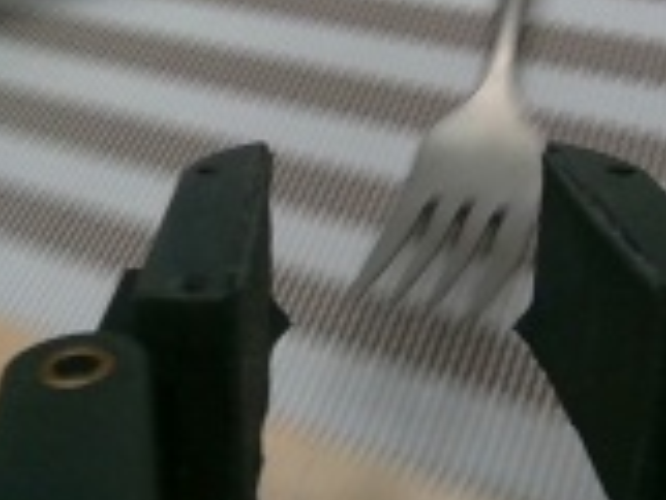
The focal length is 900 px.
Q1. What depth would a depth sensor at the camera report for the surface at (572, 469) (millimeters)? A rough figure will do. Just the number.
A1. 134

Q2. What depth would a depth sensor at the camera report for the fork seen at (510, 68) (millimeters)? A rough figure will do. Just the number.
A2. 172

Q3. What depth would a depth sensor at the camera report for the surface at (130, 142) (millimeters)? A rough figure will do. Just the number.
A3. 181

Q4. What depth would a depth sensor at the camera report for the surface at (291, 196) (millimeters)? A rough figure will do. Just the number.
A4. 167

